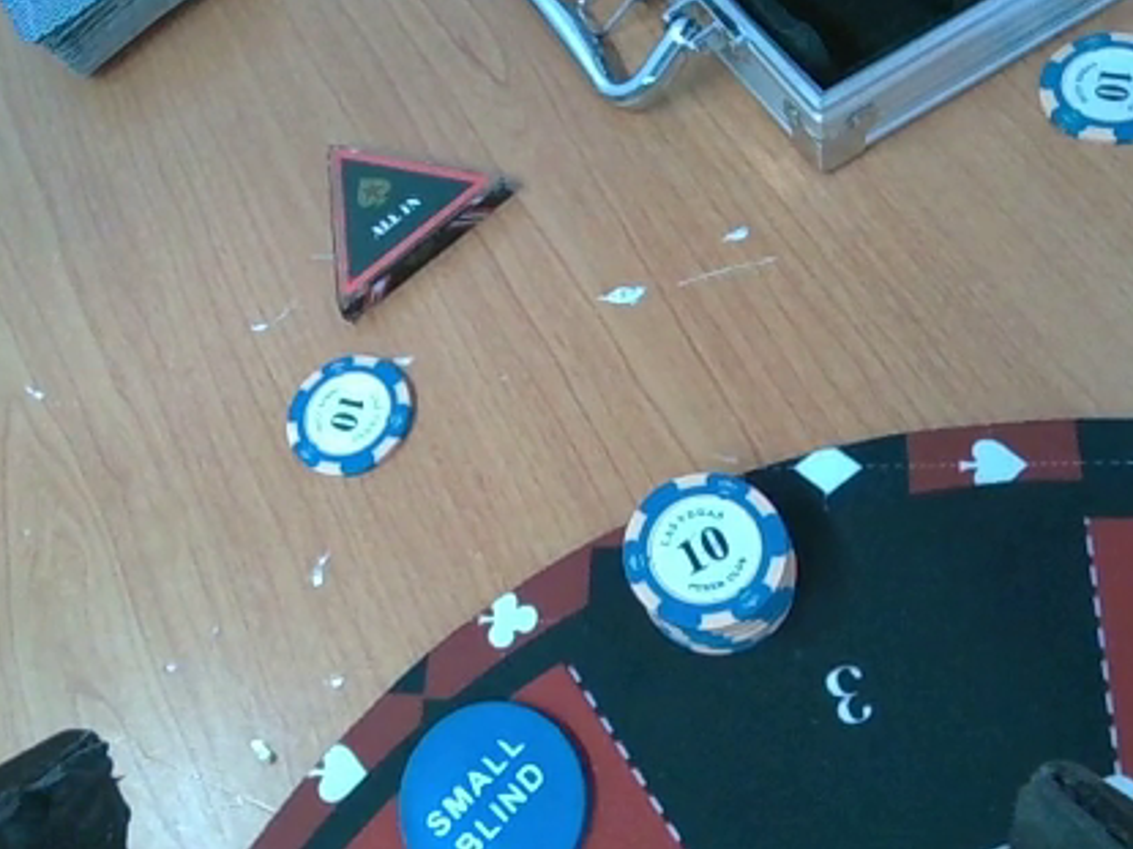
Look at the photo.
If the metal case seen at (x=853, y=113) is the target, which direction of camera turn would correct the aim, left or right? -> Right
Should the camera pan right to bring the metal case seen at (x=853, y=113) to the centre of the shot? -> Yes
